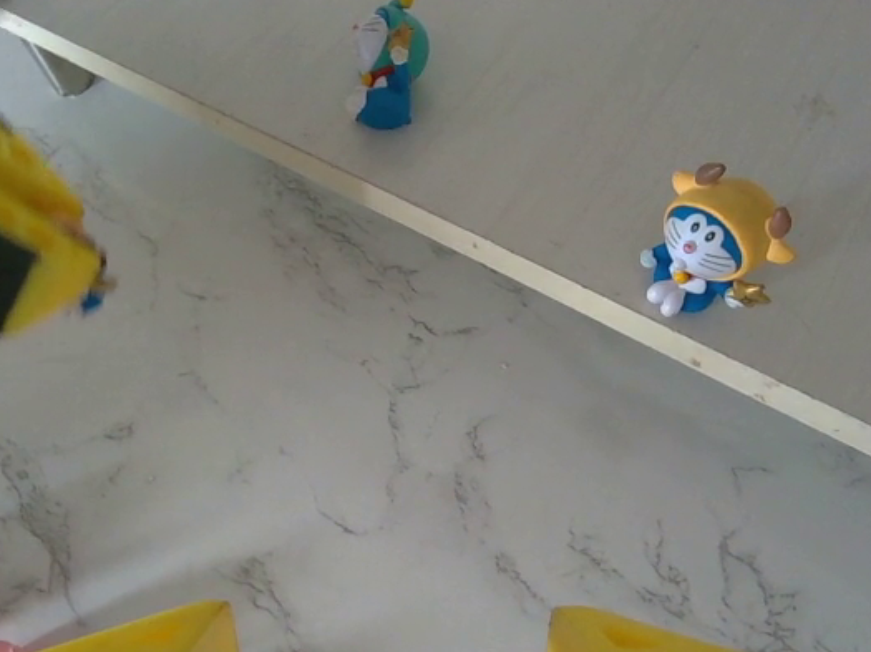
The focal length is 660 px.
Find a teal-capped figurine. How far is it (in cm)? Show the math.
Pixel: (394, 38)
Endpoints: (356, 51), (428, 58)
Size in pixels = sqrt((428 - 356)**2 + (58 - 51)**2) = 72 px
Actual size ~ 2.6 cm
Depth = focal length * actual size / size in pixels = 660 * 2.6 / 72 = 23.8 cm
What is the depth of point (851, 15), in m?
0.250
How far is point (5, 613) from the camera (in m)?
0.253
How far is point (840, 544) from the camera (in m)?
0.236
